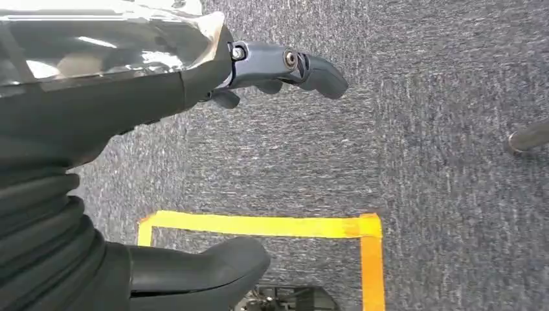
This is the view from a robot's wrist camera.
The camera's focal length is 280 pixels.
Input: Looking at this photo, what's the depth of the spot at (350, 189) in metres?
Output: 0.489
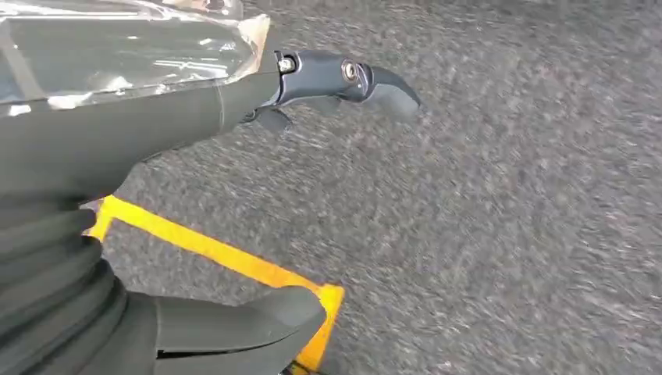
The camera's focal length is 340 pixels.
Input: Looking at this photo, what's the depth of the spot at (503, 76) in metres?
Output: 0.519
